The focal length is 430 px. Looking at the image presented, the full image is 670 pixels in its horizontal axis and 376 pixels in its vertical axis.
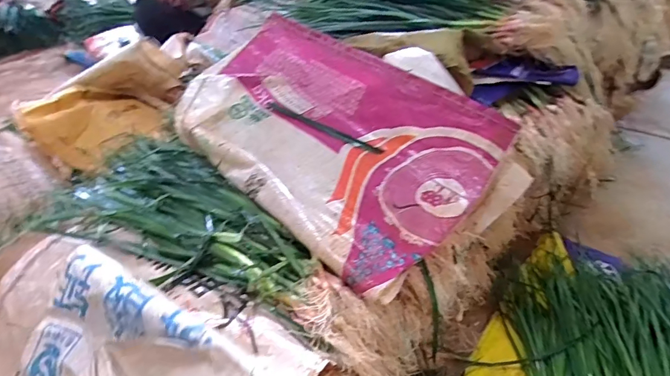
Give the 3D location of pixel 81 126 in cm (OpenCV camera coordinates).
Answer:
(-59.0, -14.3, 99.9)

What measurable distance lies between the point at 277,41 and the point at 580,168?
636 mm

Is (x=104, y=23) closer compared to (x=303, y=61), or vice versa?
(x=303, y=61)

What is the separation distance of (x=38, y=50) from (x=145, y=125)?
1.888 meters

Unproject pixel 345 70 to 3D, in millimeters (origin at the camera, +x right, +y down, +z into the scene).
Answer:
(20, -217, 795)

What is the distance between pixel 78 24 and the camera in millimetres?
2387

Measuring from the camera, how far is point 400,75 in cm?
73.1

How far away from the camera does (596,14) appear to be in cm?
91.9

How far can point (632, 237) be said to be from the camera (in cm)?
107.3

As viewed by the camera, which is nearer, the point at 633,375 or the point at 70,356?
the point at 70,356

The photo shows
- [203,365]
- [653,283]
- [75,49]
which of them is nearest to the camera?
[203,365]

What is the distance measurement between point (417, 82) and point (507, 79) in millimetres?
240

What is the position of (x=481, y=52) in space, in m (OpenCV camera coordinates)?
(0.279, -0.258, 0.820)

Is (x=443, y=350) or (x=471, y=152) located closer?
(x=471, y=152)

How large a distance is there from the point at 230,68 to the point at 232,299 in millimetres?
485

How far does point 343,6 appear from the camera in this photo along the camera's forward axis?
0.972m

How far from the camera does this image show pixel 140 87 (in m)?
1.170

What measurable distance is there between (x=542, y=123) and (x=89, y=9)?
249.1 cm

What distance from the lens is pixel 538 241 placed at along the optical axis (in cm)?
104.6

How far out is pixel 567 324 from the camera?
0.822 m

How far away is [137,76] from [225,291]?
31.14 inches

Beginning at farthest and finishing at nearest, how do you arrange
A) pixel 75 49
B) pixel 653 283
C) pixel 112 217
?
pixel 75 49
pixel 653 283
pixel 112 217

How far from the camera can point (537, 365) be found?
781mm
